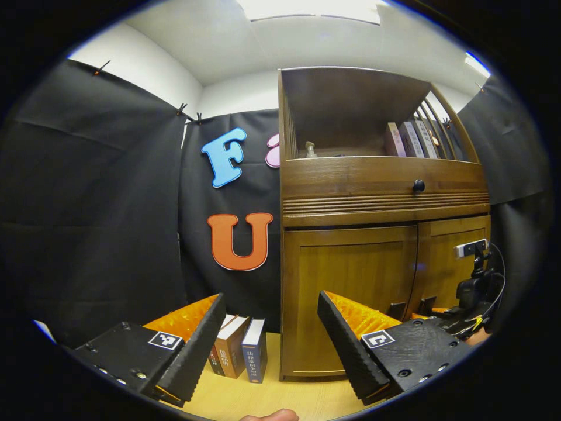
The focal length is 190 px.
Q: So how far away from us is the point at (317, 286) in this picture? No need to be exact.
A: Roughly 33 centimeters
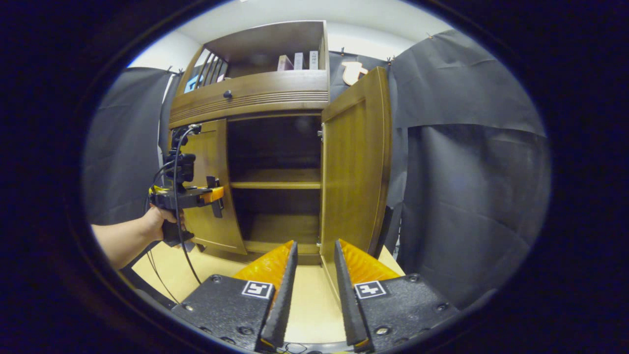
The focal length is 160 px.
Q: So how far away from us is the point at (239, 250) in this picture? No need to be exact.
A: Roughly 48 centimeters
